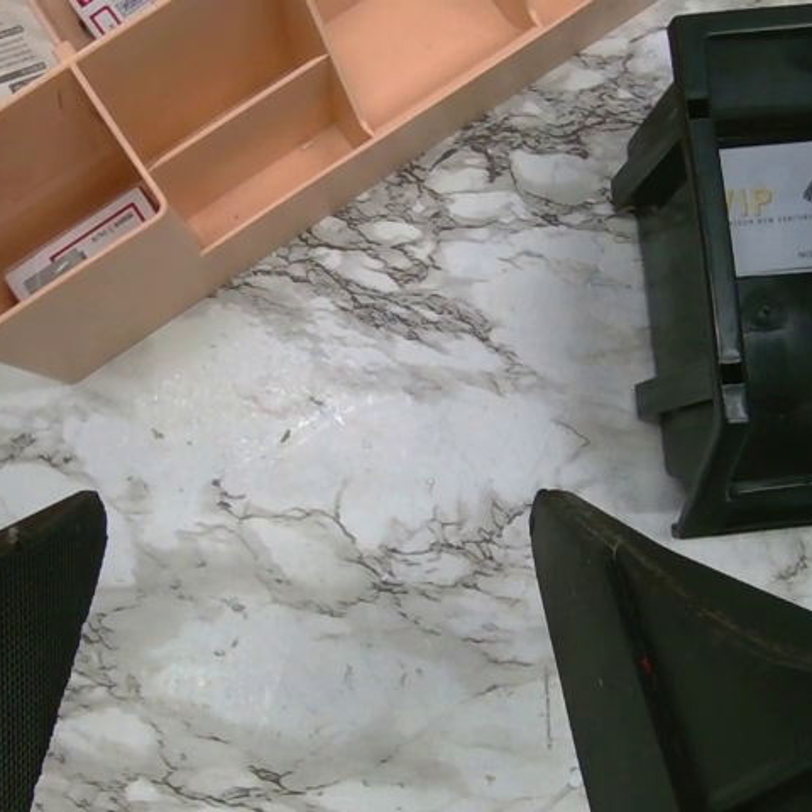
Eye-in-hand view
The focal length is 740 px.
The off-center distance of the pale VIP card near (792, 185) from the gripper centerline is twenty centimetres to the right.
The pale VIP card near (792, 185) lies ahead of the gripper tips, along the gripper axis, by nineteen centimetres.
